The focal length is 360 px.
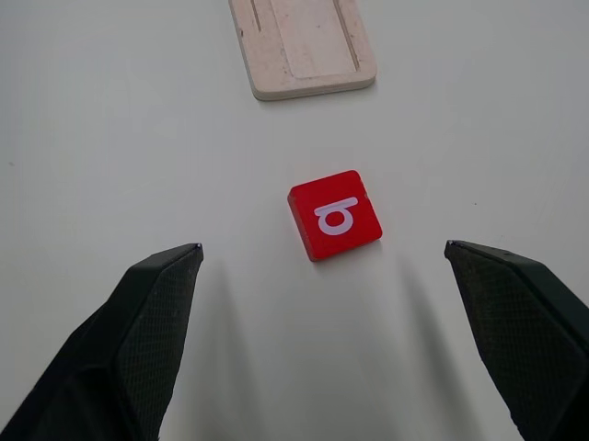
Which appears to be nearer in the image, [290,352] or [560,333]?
[560,333]

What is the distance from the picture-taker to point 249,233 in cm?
15.2

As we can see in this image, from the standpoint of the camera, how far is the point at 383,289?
0.155m

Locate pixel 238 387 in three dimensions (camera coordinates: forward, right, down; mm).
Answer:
(136, -19, 63)

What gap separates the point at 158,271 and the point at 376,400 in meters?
0.110

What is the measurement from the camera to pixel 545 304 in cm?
6.5

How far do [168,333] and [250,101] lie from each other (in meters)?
0.119

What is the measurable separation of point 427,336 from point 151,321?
0.124 metres

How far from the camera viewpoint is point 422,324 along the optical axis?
0.154 meters

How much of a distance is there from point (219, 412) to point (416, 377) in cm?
7.9

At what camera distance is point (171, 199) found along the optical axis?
150 millimetres

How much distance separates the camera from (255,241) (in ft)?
0.497

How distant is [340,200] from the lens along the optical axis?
0.149m

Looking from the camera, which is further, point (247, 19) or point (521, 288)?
point (247, 19)

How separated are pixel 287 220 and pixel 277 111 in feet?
0.170

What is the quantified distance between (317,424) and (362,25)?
0.600 ft

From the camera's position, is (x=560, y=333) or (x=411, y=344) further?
(x=411, y=344)

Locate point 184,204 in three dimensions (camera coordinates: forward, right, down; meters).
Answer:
(0.150, -0.043, -0.006)

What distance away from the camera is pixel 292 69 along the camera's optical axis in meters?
0.169

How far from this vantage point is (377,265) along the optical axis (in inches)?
6.21

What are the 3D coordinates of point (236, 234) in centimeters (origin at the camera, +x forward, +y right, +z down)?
(15.1, -2.2, 0.6)
